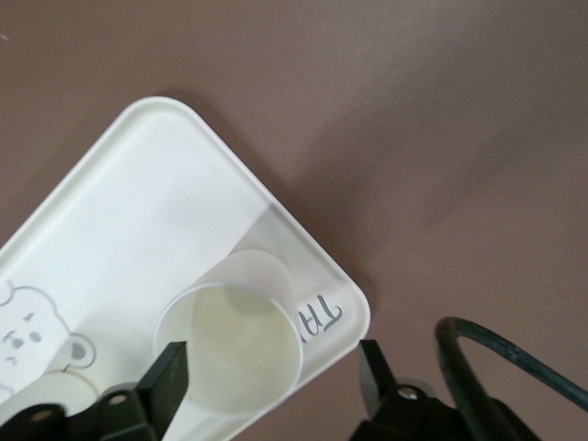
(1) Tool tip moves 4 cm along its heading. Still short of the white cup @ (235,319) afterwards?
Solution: Yep
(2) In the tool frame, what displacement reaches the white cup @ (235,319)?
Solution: Left: 1.2 in / down: 0.8 in / forward: 3.5 in
